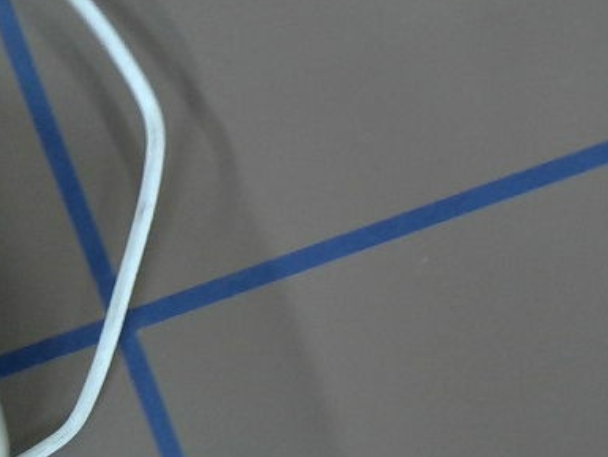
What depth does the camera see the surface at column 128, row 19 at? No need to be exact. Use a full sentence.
By my estimate, the surface at column 128, row 19 is 341 millimeters from the camera.
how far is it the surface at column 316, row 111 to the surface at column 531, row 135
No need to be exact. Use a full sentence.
The straight-line distance between the surface at column 316, row 111 and the surface at column 531, row 135 is 98 millimeters.
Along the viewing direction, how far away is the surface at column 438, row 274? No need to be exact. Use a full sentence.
From the viewpoint of this photo, the surface at column 438, row 274 is 331 millimeters away.
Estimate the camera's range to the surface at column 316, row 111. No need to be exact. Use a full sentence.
The camera sees the surface at column 316, row 111 at a depth of 336 millimeters.
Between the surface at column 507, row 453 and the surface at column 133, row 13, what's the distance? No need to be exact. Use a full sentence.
From the surface at column 507, row 453 to the surface at column 133, row 13 it is 263 millimeters.
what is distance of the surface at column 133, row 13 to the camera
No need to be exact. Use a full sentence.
By my estimate, the surface at column 133, row 13 is 341 millimeters from the camera.
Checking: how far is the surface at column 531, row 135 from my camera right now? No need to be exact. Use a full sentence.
The camera sees the surface at column 531, row 135 at a depth of 330 millimeters.
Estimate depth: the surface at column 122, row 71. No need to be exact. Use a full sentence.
The distance from the camera to the surface at column 122, row 71 is 341 millimeters.
